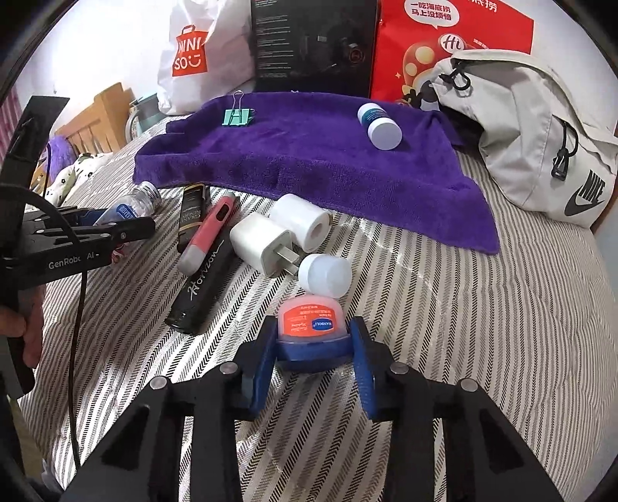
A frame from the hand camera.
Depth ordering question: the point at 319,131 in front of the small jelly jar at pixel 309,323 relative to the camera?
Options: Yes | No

No

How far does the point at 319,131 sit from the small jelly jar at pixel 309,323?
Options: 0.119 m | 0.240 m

0.240 m

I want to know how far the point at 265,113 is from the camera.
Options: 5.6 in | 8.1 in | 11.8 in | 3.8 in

11.8 in

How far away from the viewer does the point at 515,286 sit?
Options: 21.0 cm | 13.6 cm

13.6 cm

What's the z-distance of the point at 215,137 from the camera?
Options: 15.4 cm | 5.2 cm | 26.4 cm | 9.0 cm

26.4 cm

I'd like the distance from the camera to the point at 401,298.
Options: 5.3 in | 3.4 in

5.3 in

